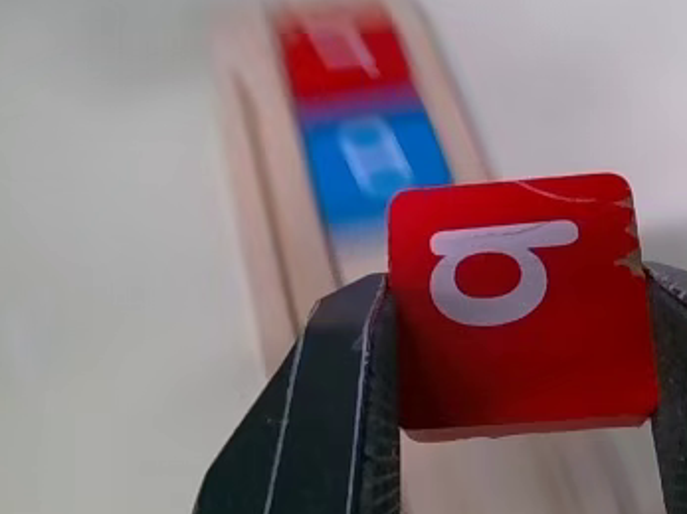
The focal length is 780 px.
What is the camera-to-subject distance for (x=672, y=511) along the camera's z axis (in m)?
0.08

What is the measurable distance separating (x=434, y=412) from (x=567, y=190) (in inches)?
1.36

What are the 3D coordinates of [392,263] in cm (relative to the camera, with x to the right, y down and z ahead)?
(0.7, 0.1, 10.4)

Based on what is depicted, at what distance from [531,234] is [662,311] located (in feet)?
0.07

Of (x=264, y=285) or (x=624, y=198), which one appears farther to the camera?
(x=264, y=285)

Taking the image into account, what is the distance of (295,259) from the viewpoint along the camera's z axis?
0.18 meters

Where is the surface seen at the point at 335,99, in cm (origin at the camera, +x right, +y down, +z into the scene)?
(-0.2, -4.1, 20.4)

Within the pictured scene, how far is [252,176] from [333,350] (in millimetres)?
125

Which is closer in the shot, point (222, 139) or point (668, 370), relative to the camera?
point (668, 370)

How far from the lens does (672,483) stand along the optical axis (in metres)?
0.08

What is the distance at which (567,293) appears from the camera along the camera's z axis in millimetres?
97

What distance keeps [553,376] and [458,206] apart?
2.7 cm

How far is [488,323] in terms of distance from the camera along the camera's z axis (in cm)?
9.8

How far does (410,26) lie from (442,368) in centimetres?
14.7

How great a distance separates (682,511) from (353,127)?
138mm

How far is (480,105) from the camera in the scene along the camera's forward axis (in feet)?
0.67

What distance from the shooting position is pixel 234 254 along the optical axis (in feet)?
0.61

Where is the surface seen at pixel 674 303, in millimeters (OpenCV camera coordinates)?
(36, 5, 82)

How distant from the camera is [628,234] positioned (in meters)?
0.10

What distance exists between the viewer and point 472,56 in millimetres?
213

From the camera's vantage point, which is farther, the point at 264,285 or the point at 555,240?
the point at 264,285
